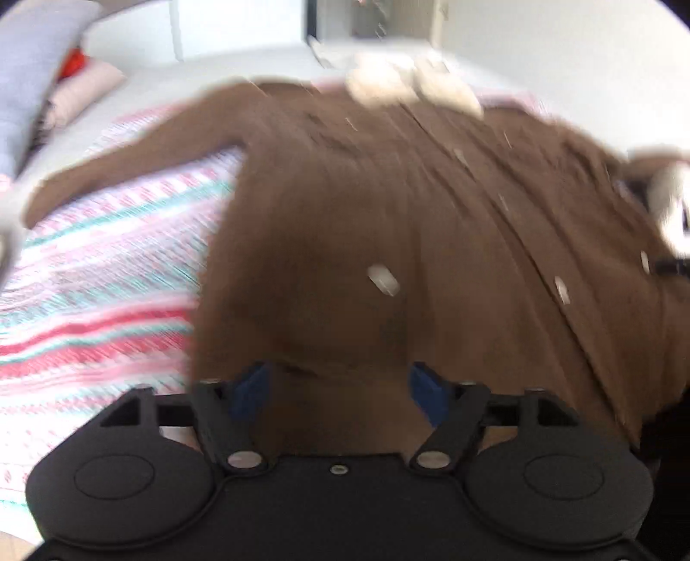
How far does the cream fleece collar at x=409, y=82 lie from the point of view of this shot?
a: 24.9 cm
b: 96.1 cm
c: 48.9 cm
c
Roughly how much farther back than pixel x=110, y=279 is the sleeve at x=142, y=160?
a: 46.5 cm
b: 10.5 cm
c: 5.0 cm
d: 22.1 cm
b
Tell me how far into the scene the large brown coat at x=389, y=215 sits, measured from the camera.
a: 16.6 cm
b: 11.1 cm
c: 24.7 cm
c
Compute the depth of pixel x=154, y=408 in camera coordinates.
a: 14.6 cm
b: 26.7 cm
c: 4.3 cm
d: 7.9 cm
d
